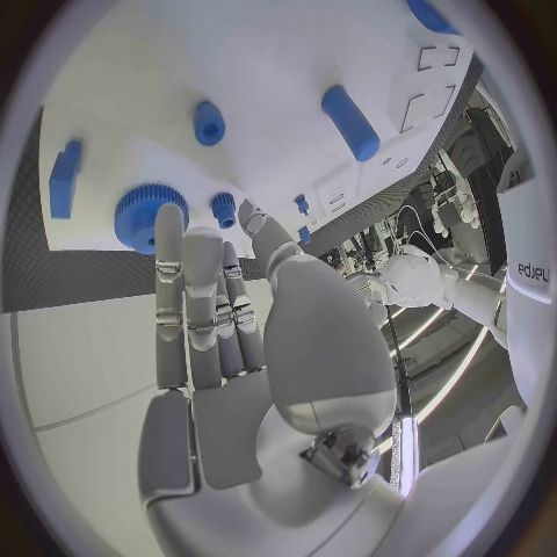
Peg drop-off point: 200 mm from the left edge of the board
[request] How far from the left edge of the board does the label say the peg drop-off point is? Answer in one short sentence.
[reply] The label says the peg drop-off point is 200 mm from the left edge.
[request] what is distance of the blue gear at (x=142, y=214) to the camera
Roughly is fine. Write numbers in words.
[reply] eighty-one millimetres
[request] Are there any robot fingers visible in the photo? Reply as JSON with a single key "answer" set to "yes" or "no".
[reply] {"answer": "yes"}
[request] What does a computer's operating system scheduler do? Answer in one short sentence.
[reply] It decides which program gets to use the processor and when.
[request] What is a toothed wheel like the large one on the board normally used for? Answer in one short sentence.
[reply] It is used to pass turning motion from one part of a machine to another.
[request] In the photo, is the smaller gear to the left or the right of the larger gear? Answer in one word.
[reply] Right
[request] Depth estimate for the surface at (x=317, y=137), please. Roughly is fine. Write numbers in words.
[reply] one hundred five millimetres
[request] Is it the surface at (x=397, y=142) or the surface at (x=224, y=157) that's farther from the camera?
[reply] the surface at (x=397, y=142)
